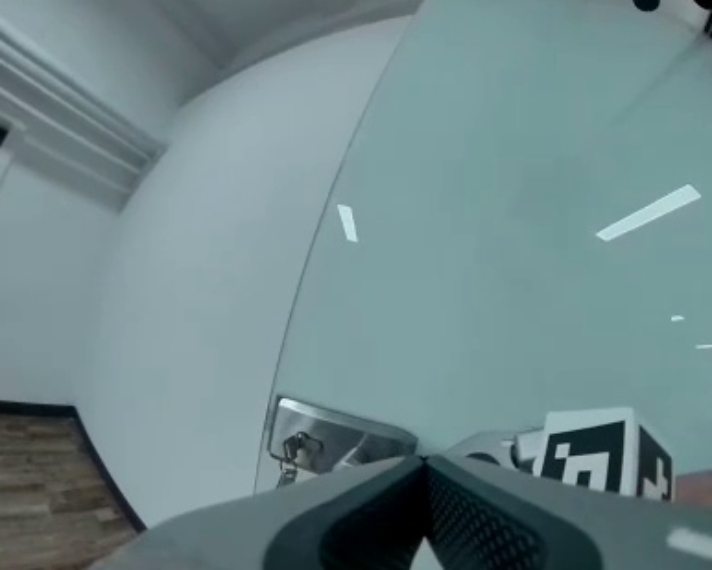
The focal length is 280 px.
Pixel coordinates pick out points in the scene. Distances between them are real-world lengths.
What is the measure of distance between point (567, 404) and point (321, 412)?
0.39 m

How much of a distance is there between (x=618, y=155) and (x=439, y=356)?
0.53 meters

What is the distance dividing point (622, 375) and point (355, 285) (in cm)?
46.5

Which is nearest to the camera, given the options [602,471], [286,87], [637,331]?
[602,471]

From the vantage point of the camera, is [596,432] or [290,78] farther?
[290,78]

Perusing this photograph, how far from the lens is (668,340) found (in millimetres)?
271

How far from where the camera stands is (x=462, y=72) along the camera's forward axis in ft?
1.79

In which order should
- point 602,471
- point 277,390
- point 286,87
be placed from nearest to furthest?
1. point 602,471
2. point 277,390
3. point 286,87

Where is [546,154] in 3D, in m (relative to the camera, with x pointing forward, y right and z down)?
(0.425, 0.344, -0.257)

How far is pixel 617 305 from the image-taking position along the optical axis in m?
0.32

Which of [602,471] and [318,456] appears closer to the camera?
[602,471]

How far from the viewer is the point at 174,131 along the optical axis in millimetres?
1617

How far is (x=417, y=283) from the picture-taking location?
445 mm

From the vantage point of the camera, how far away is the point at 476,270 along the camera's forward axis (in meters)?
0.41

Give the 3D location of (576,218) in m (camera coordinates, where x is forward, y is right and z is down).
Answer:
(0.377, 0.364, -0.122)

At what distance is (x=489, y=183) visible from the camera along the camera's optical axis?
1.467 ft

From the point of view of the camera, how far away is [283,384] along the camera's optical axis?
1.599ft

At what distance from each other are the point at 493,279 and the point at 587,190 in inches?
9.92

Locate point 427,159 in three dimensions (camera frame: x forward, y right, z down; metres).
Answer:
(0.505, 0.130, -0.245)

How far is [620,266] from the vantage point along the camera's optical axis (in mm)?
331

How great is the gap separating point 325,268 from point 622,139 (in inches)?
25.80

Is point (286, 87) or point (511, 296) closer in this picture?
point (511, 296)

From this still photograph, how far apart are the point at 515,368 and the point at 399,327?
0.19 meters
